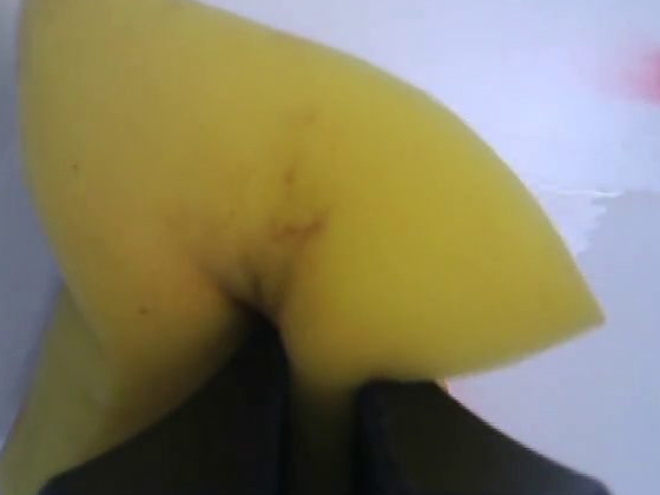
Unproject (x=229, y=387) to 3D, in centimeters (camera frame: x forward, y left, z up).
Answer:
(8.3, 1.4, -2.0)

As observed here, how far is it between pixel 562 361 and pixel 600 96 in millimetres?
74

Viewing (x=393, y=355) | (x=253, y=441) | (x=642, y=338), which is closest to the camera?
(x=253, y=441)

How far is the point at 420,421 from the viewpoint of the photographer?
0.074 m

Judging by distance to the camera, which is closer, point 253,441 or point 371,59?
point 253,441

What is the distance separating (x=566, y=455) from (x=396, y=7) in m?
0.135

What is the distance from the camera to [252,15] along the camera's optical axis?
5.39 inches

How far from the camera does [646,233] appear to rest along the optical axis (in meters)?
0.166

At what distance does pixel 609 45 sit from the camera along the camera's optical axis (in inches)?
6.01

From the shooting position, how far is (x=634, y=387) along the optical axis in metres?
0.176

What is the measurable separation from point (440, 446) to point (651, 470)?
14.9 centimetres

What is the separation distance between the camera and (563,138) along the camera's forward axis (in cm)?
15.6

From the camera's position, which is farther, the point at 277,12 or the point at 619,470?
the point at 619,470

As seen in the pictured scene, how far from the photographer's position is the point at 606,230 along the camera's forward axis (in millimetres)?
164

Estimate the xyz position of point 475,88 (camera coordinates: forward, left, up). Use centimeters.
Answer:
(14.9, -3.7, 4.1)

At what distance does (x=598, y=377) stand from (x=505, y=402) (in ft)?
0.093

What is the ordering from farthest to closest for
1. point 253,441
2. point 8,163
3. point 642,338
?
point 642,338 → point 8,163 → point 253,441

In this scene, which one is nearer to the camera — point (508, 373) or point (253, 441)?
point (253, 441)

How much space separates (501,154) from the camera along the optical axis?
0.154 m

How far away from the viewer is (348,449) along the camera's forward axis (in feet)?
0.320

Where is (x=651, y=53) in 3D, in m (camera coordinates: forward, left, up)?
(0.155, -0.085, 0.051)
